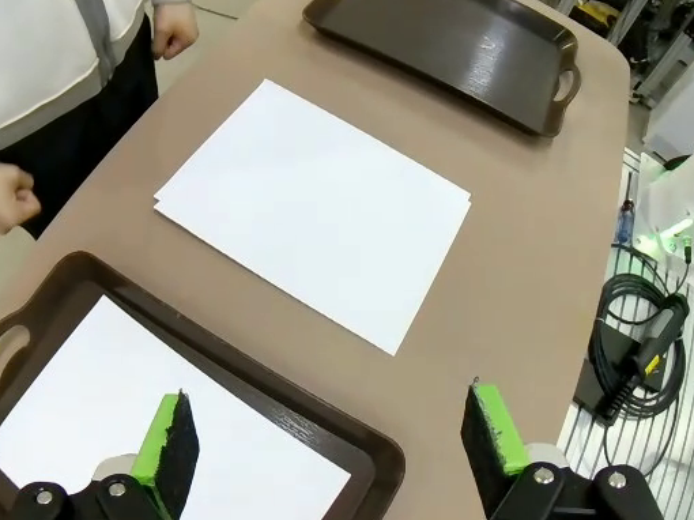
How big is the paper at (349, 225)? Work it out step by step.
Real size ~ 30.2 cm
Endpoints: (206, 141), (435, 276)
Size in pixels = sqrt((435 - 206)**2 + (276 - 141)**2) = 266 px
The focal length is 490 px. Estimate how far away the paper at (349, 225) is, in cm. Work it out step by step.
Distance from the camera = focal length * real size / size in pixels = 490 * 30.2 / 266 = 55.6 cm
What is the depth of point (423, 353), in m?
0.481
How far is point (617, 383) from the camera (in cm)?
61.5
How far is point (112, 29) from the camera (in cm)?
52.9
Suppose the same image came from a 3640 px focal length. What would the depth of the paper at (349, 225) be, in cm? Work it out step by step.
Distance from the camera = focal length * real size / size in pixels = 3640 * 30.2 / 266 = 413.3 cm
